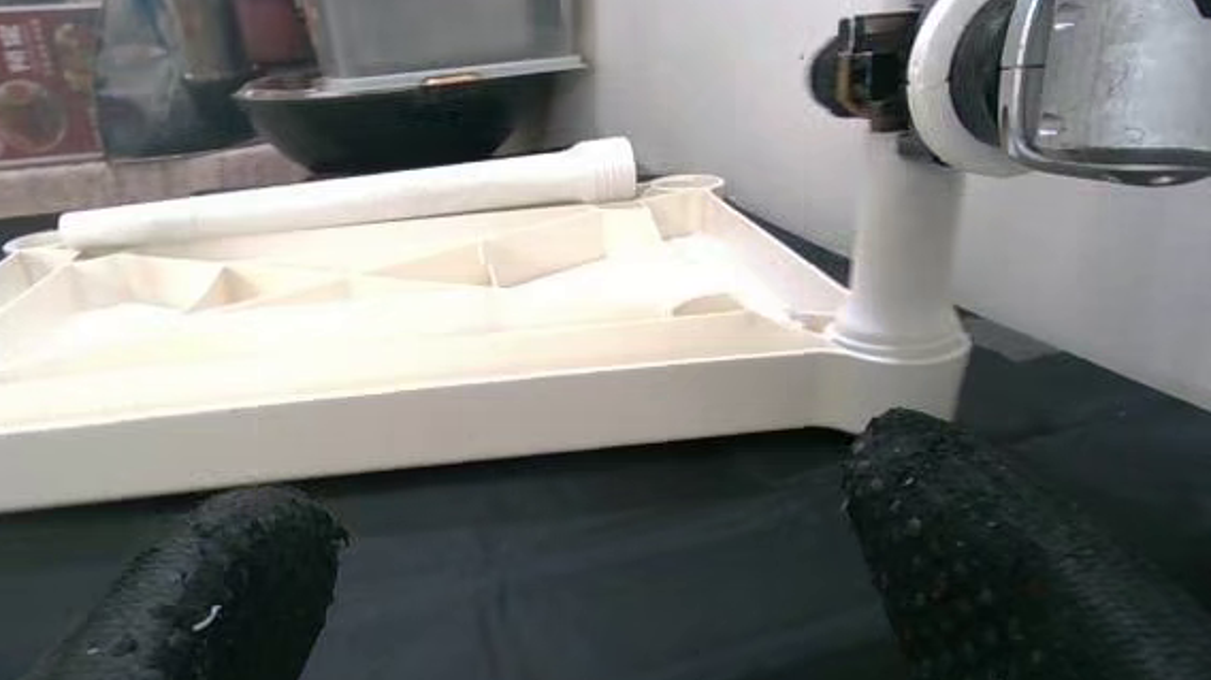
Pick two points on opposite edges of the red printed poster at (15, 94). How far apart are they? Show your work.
True size ≈ 18.2 cm
Opposite edges: (12, 7), (19, 162)
Apparent size = √((19 - 12)² + (162 - 7)²) = 155 px
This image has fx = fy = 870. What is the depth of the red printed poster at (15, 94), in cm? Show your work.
Depth = focal length · true size / apparent size = 870 · 18.2 / 155 = 102.2 cm
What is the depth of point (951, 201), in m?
0.309
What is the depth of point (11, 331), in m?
0.454
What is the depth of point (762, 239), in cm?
50.1
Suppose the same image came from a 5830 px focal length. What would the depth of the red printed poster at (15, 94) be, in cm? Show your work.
Depth = focal length · true size / apparent size = 5830 · 18.2 / 155 = 684.6 cm
